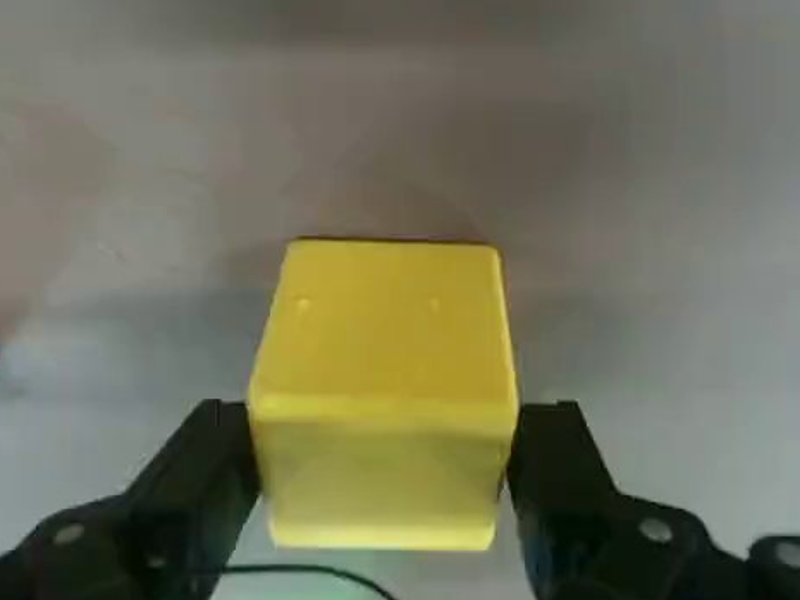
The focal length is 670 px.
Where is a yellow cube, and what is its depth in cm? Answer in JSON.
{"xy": [384, 404], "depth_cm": 11.7}
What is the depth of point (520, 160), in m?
0.144
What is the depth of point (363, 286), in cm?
14.0
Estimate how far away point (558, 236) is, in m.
0.156
